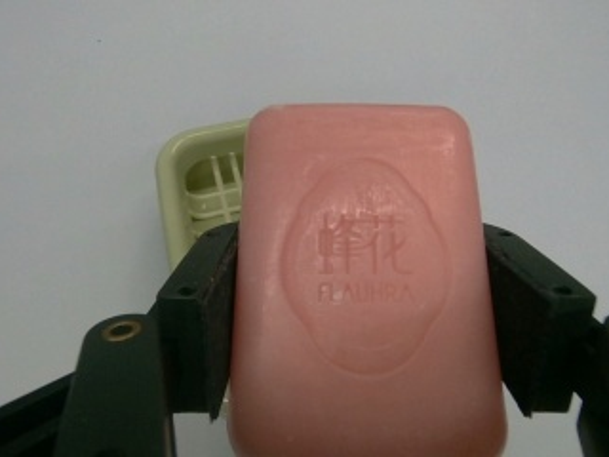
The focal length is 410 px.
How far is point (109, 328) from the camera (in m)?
0.07
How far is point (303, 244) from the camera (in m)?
0.08
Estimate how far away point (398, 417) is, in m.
0.07
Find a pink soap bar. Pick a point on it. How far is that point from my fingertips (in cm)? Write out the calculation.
Where the fingertips would meet: pixel (345, 256), depth ≈ 11.4 cm
Pink soap bar: pixel (368, 376), depth ≈ 7.3 cm
Ahead = object depth - fingertip depth = 7.3 - 11.4 = -4.1 cm
Right of the fingertips ≈ 0.1 cm
Down from the fingertips ≈ 1.9 cm
Total distance = √(ahead² + right² + down²) = √((-4.1)² + 0.1² + 1.9²) = 4.5 cm
